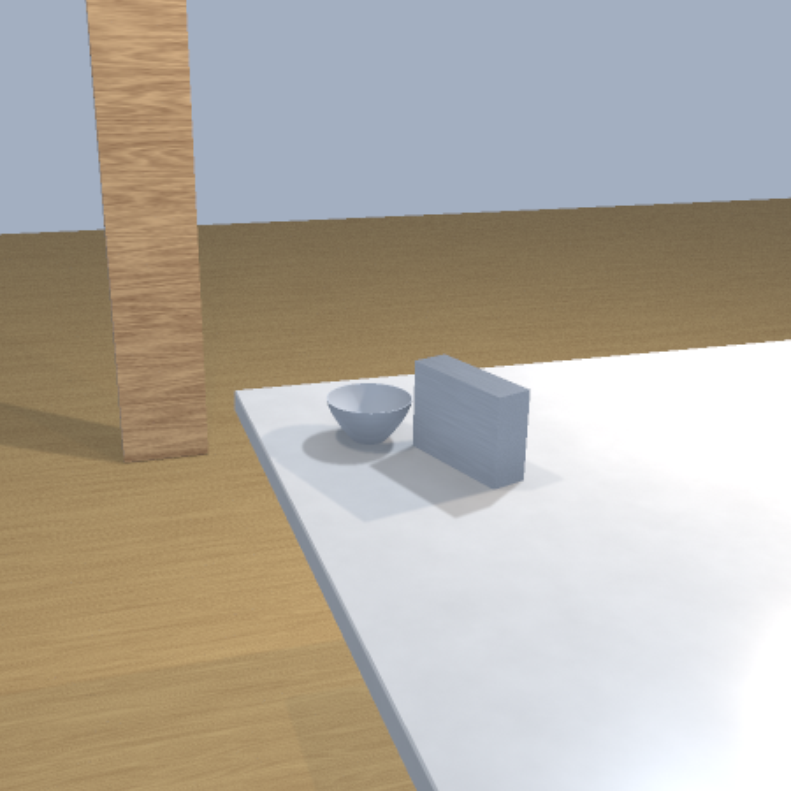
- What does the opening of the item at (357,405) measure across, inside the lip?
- approx. 9.4 cm
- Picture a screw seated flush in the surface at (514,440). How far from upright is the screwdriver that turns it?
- approx. 90°
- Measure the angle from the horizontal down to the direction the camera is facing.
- approx. 21°
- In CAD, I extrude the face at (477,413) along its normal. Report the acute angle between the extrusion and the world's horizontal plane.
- approx. 0°
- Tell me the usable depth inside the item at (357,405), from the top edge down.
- approx. 4.5 cm
